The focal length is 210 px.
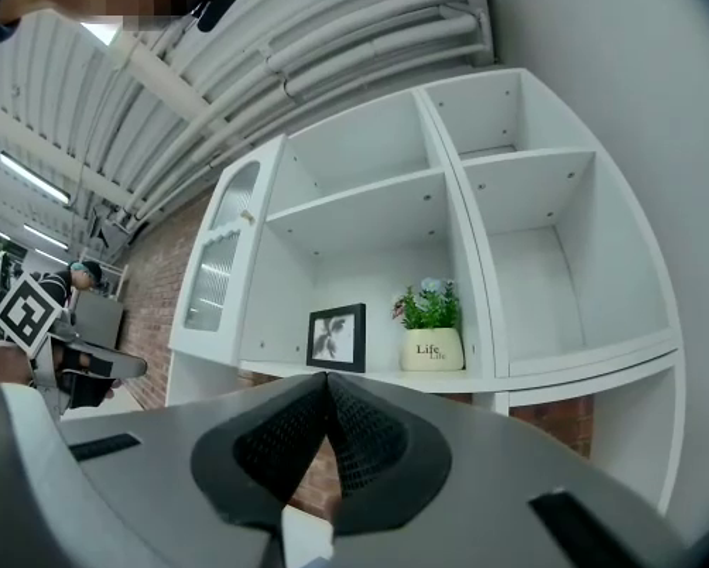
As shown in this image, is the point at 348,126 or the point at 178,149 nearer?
the point at 348,126

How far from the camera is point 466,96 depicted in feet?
1.334

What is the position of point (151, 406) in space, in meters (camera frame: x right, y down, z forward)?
(-1.266, 0.817, 0.915)

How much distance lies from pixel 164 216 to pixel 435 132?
2.831 metres

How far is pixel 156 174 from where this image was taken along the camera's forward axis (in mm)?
1200

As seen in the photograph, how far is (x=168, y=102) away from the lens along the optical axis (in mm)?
855

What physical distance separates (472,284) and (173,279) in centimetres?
174.6

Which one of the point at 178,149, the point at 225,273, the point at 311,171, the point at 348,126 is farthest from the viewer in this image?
the point at 178,149

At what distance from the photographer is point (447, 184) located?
324 millimetres

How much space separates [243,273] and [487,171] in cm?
49.2

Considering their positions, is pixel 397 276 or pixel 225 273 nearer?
pixel 225 273

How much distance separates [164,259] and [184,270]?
561 mm

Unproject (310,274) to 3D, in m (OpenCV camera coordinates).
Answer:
(-0.129, -0.026, 0.609)

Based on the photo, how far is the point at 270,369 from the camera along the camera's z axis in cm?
32.7

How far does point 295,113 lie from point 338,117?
75.8 centimetres

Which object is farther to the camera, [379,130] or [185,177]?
[185,177]

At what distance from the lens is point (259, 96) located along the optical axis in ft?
3.054

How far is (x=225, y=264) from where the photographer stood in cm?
44.9

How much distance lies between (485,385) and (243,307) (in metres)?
0.407

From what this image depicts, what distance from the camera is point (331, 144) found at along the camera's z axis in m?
0.578

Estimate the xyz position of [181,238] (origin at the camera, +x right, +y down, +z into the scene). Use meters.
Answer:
(-1.404, -0.365, 1.389)

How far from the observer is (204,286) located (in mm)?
466

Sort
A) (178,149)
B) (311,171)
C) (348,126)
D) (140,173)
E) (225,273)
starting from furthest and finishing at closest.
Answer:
(140,173) > (178,149) > (311,171) > (348,126) > (225,273)
